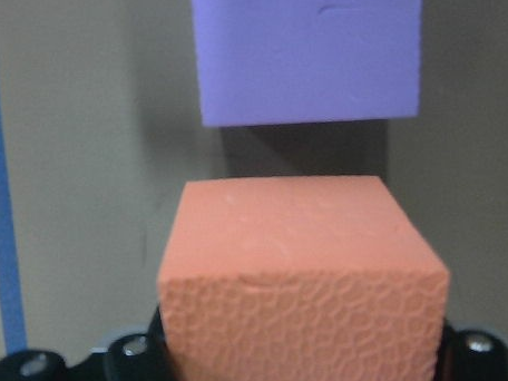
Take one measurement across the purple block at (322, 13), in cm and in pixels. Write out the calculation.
Physical size ≈ 6.0 cm
Edges: (193, 13), (420, 13)
Size in pixels = 420 - 193 = 227 px
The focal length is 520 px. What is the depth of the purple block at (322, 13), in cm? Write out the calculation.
Depth = focal length × physical size / size in pixels = 520 × 6.0 / 227 = 13.7 cm
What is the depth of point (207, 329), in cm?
11.0
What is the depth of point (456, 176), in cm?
21.1
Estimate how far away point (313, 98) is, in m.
0.14
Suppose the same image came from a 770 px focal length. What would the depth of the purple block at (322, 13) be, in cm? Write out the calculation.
Depth = focal length × physical size / size in pixels = 770 × 6.0 / 227 = 20.4 cm
